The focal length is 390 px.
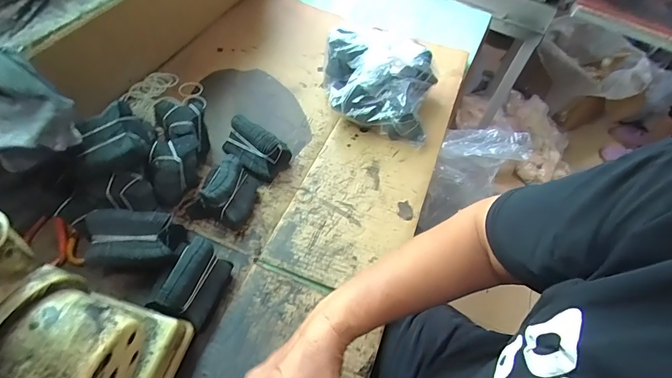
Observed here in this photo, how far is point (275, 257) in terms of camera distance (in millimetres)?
551

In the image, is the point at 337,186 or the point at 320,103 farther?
the point at 320,103

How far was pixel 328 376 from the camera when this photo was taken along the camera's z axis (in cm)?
36.7

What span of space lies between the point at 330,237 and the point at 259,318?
5.95 inches

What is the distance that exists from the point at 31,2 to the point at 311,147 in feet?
1.542

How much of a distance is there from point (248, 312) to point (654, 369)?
41.6 cm

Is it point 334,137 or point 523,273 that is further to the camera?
point 334,137

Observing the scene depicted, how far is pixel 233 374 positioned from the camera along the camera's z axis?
46.4 cm

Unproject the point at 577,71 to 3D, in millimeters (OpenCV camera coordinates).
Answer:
(1161, -568, 1882)

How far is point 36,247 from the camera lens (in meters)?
0.524

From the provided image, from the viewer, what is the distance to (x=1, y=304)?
27.7cm

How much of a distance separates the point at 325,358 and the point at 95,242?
31.6 centimetres

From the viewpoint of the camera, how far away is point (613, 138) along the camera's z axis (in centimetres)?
202.4

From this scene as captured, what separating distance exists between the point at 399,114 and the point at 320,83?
20.5cm

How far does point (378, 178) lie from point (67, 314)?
463mm

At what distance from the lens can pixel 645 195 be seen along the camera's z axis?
0.770 ft

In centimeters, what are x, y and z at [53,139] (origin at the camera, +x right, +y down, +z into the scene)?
(-31.3, -5.5, 43.4)

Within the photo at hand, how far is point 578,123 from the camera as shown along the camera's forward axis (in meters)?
1.851

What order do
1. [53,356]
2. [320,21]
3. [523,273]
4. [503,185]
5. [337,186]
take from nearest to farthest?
[53,356], [523,273], [337,186], [320,21], [503,185]

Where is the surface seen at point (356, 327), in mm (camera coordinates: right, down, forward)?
(21, 136, 385)

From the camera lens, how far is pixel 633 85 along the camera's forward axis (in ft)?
5.866

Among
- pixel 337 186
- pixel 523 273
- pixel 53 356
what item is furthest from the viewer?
pixel 337 186

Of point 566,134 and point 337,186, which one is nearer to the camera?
point 337,186
